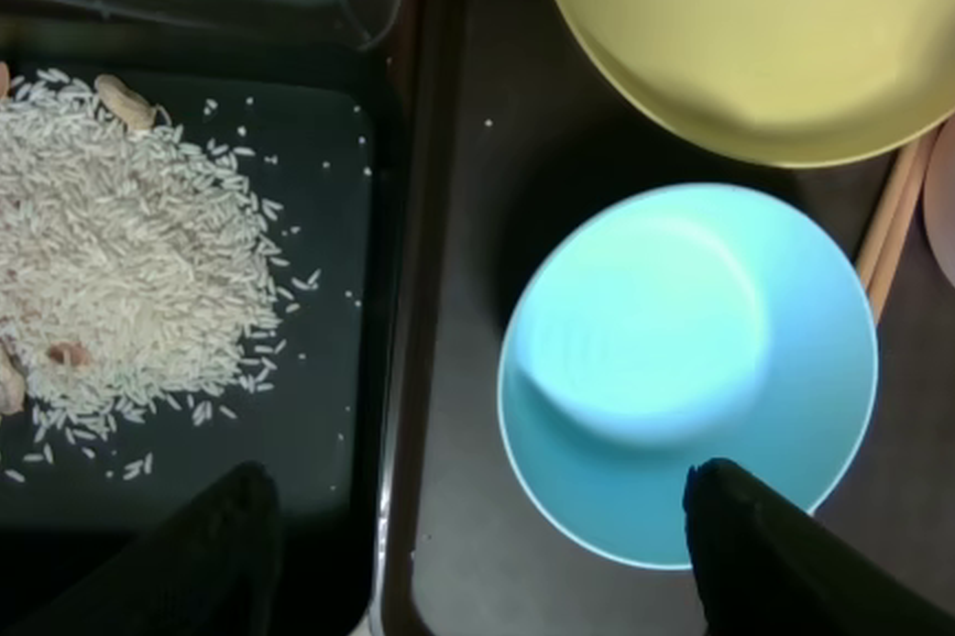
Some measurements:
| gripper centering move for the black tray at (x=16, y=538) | left by 157 millimetres / down by 123 millimetres |
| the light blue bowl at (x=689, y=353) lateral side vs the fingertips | right |
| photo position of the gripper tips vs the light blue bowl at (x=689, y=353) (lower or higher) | lower |
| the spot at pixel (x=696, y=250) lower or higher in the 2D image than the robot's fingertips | higher |
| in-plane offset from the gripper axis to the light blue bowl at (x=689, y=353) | right by 77 millimetres / down by 78 millimetres |
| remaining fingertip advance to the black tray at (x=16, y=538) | 101 millimetres |
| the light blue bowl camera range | 260 millimetres |
